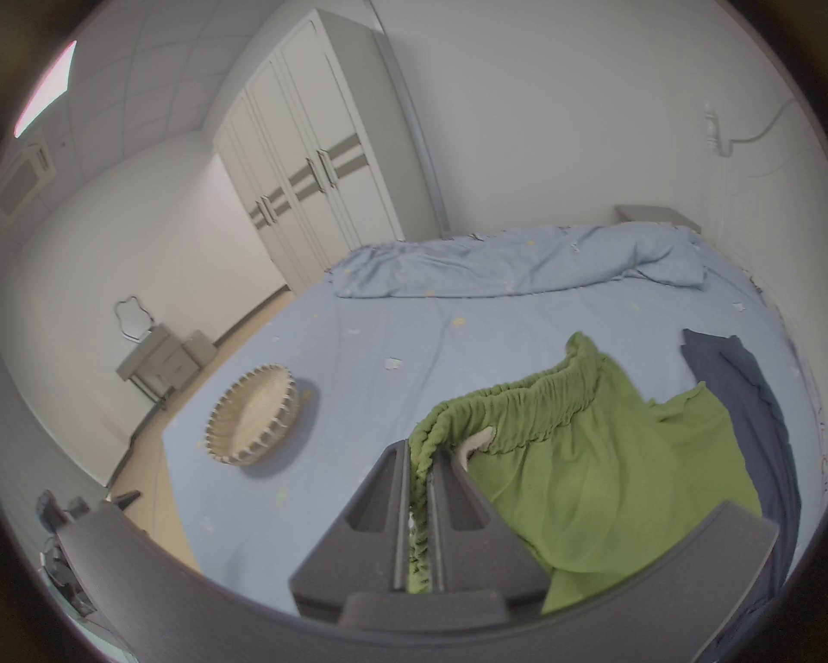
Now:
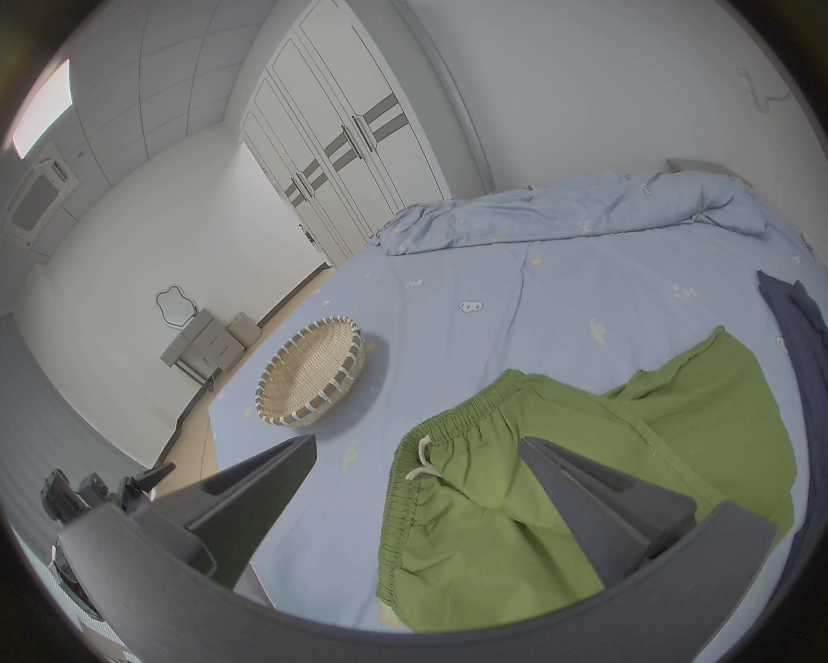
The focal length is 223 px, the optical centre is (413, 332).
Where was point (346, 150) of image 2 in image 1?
[309, 183]
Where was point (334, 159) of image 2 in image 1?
[298, 190]
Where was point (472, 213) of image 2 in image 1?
[413, 263]
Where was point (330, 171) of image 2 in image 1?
[293, 200]
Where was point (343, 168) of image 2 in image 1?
[305, 199]
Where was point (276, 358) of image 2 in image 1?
[223, 397]
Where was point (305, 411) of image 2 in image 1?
[244, 453]
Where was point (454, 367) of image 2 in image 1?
[369, 422]
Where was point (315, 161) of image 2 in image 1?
[279, 188]
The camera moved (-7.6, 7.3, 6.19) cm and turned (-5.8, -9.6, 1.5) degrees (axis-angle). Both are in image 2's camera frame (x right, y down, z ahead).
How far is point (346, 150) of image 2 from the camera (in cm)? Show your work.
Same point in image 1: (309, 183)
Lens distortion: too large to triangulate
Depth ≈ 112.4 cm
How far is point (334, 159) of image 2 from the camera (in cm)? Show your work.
Same point in image 1: (298, 190)
Lens distortion: too large to triangulate
Depth ≈ 121.7 cm
